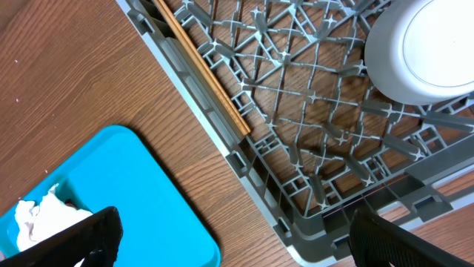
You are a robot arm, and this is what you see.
If you stood beside the camera facing the same way as the lens, which side is the white cup at pixel (420, 38) on, right or left? Answer: right
If you ran np.flipud on the photo, which side would the teal tray at pixel (111, 175) appear on, right or left? Answer: left
Which side of the white cup at pixel (420, 38) is its near side to the gripper, left or right, as the camera sees it? Answer: left
